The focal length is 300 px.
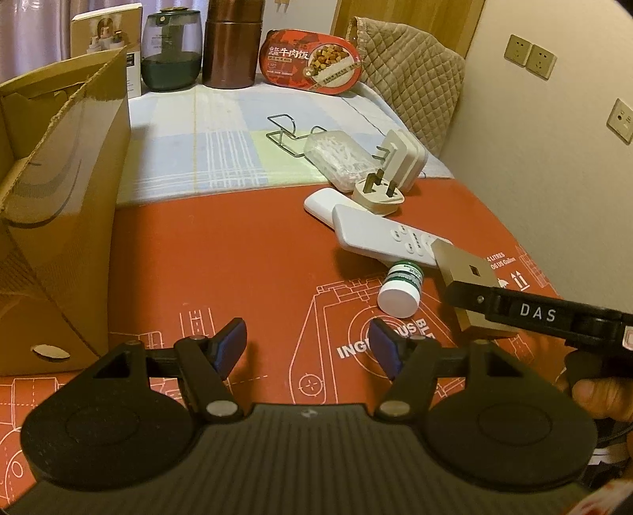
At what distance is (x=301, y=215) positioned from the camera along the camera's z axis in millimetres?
284

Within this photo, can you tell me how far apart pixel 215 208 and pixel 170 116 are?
0.244m

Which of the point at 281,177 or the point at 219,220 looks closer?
the point at 219,220

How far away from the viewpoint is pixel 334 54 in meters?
0.506

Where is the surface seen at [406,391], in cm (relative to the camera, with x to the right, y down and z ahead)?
(2.5, 3.6, 6.7)

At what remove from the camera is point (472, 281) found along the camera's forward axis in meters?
0.230

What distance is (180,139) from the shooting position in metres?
0.345

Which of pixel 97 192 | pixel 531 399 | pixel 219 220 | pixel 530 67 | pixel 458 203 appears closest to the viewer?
pixel 531 399

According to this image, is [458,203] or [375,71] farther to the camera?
[375,71]

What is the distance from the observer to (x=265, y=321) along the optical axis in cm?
20.1

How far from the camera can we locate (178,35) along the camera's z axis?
1.274ft

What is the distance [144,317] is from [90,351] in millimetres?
55

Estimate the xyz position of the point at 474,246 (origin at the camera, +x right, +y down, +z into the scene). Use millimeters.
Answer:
(191, -7, 306)

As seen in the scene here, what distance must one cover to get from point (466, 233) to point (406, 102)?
0.574m

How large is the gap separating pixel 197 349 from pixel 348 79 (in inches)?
23.64

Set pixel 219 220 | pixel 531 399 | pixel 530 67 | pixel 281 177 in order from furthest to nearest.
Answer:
pixel 530 67
pixel 281 177
pixel 219 220
pixel 531 399

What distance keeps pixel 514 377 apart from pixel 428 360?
0.094 feet

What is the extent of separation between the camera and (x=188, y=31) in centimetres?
39.7

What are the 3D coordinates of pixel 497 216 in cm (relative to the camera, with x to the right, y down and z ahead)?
(60.2, -11.5, 80.7)

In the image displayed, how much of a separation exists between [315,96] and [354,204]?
14.39 inches

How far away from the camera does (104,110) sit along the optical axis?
192 mm

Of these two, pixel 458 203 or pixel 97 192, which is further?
pixel 458 203

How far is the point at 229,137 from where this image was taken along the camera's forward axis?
36.5 centimetres
